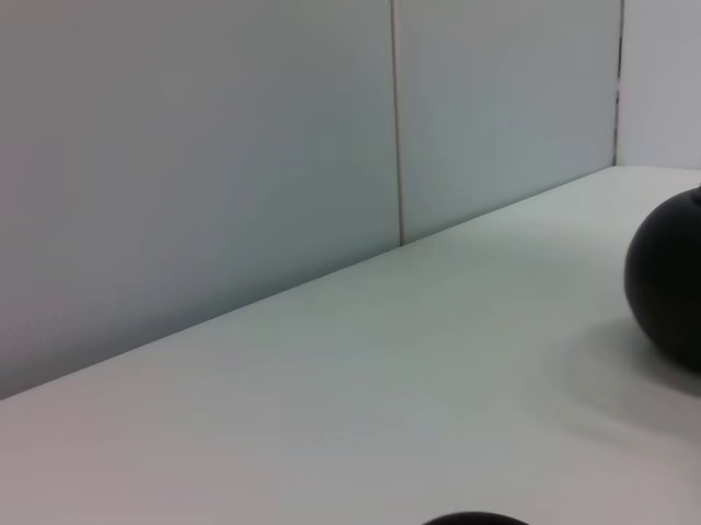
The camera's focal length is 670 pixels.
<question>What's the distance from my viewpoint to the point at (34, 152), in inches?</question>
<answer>14.8</answer>
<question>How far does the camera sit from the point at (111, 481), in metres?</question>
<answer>0.297</answer>
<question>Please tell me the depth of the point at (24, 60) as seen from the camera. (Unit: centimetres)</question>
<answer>36.2</answer>
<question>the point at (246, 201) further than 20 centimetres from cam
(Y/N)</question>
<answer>Y</answer>
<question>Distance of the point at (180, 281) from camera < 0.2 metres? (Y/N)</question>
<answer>N</answer>
